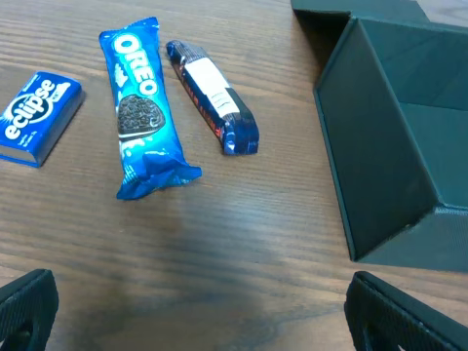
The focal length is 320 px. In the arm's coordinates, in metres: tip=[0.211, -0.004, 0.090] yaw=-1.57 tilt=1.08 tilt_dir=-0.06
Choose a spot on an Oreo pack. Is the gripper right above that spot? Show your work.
Oreo pack: at (156, 169)
Going straight down, the gripper lands at: (174, 341)
Offset right in the image ≈ -0.019 m
Offset up in the image ≈ 0.094 m
Image right, in the arm's axes = (cos(yaw), sin(yaw)) = (cos(-1.57), sin(-1.57)) = (0.001, -1.000)
Image up, in the arm's axes = (-sin(yaw), cos(yaw)) = (1.000, 0.001)
Move = offset right · image right + offset up · image up = -0.019 · (0.001, -1.000) + 0.094 · (1.000, 0.001) = (0.094, 0.019) m
New position = tip + move = (0.211, -0.004) + (0.094, 0.019) = (0.305, 0.015) m
Distance to move = √(0.094² + 0.019²) = 0.096 m
Lined up (within 0.02 m)? 0.096 ≥ 0.02, so no
